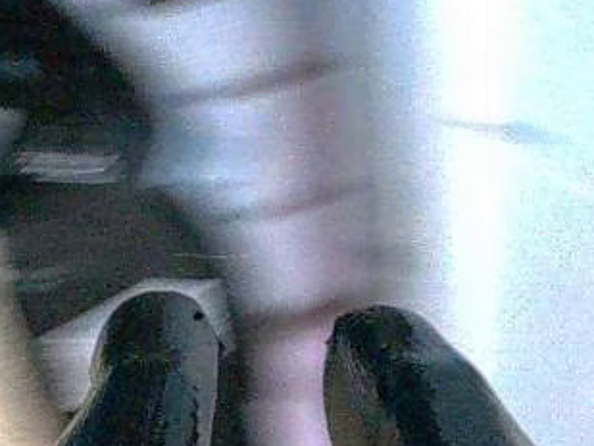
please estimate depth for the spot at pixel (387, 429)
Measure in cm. That's 7.5 cm.
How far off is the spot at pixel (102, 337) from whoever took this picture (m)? Approximately 0.090 m.
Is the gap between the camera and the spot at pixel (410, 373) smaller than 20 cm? yes
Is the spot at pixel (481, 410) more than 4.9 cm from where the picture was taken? yes
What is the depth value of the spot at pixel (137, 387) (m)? Looks like 0.073 m.
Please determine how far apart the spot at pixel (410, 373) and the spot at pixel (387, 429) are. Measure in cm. ~0.7 cm
